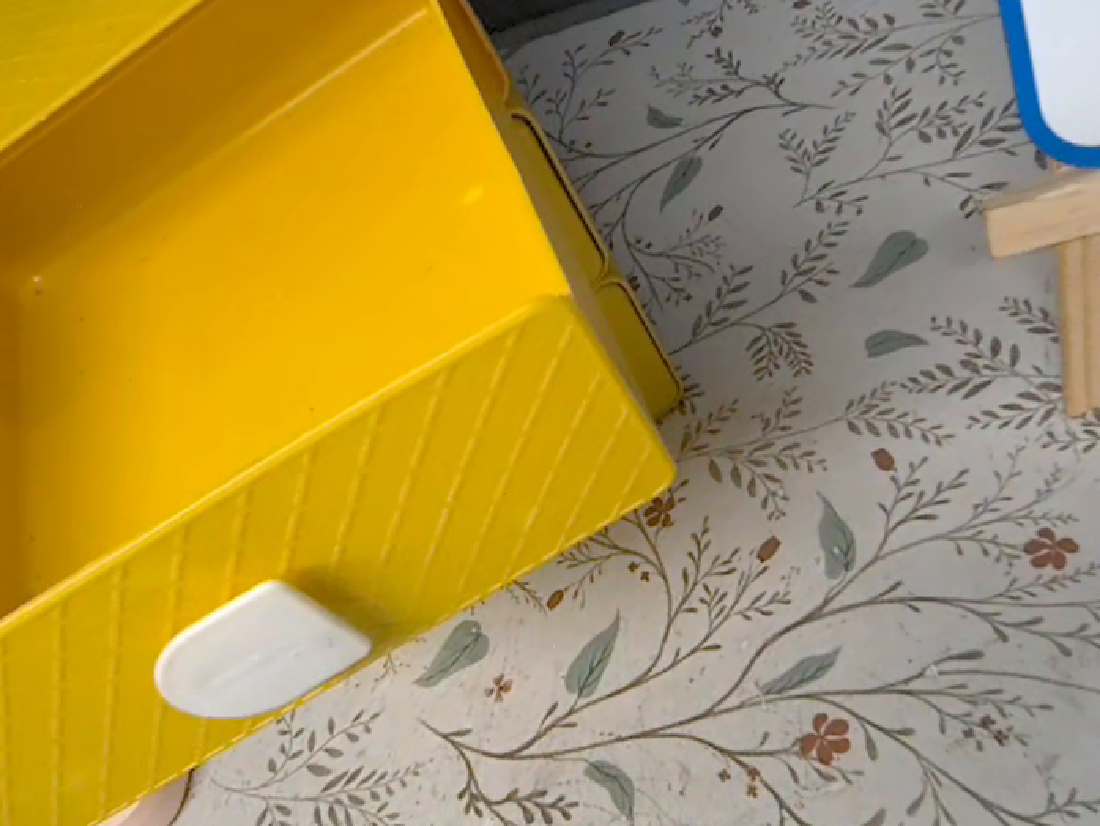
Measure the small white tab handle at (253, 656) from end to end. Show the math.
Actual span ≈ 3.9 cm
Endpoints: (170, 705), (330, 611)
Span in the image = √((330 − 170)² + (705 − 611)²) = 186 px
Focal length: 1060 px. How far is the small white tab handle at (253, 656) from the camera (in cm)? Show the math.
Distance = focal length × actual span ÷ span in the image = 1060 × 3.9 ÷ 186 = 22.2 cm
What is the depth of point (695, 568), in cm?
39.7
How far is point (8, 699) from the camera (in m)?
0.21
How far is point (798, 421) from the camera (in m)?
0.41
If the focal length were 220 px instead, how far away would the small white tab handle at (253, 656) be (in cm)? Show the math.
Distance = focal length × actual span ÷ span in the image = 220 × 3.9 ÷ 186 = 4.6 cm
